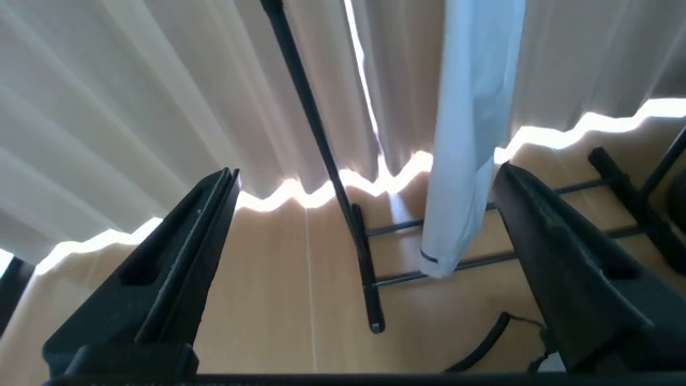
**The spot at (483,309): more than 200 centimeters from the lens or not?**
No

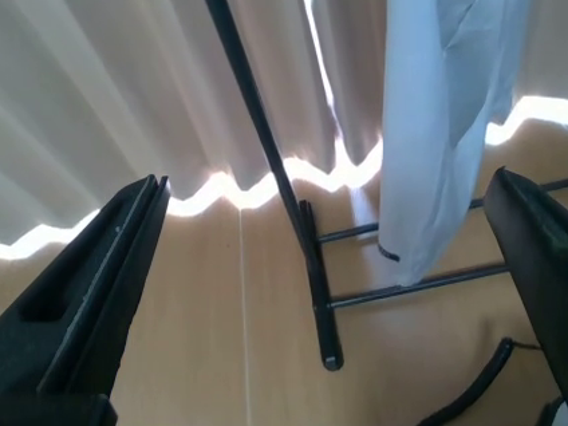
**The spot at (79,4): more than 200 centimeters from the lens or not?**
No

